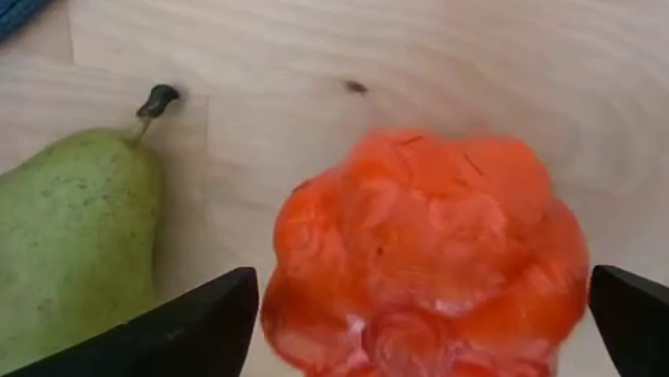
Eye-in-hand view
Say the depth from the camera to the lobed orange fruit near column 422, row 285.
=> 87 millimeters.
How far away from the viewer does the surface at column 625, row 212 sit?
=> 121 millimeters.
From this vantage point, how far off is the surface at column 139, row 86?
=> 152 millimeters.
